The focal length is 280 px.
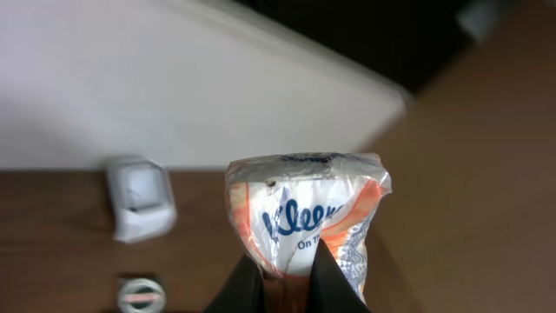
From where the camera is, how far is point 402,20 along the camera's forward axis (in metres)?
0.578

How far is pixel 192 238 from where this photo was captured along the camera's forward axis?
584 millimetres

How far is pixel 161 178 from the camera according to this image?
52.2 cm

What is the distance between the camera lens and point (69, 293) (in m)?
0.409

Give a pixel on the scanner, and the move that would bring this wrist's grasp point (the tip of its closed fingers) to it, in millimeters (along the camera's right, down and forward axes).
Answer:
[140,197], offset (-243, 37, 394)

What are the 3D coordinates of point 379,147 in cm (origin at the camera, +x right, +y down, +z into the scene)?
(32.5, -3.2, 92.7)

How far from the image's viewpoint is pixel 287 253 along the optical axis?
7.6 centimetres

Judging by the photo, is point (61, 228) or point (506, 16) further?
point (506, 16)

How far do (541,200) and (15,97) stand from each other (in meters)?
0.965

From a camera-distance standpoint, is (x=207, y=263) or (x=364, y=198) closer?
(x=364, y=198)

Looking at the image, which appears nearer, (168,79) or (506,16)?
(168,79)

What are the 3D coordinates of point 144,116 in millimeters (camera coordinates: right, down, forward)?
(-226, -68, 467)

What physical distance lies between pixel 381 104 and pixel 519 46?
321 millimetres

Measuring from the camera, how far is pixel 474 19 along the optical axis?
0.664m

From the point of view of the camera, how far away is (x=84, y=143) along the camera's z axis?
46.6cm

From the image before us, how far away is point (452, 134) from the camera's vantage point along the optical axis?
75.5 centimetres

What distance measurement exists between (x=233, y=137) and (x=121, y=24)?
1.050 ft

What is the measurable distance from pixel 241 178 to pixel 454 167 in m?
0.827
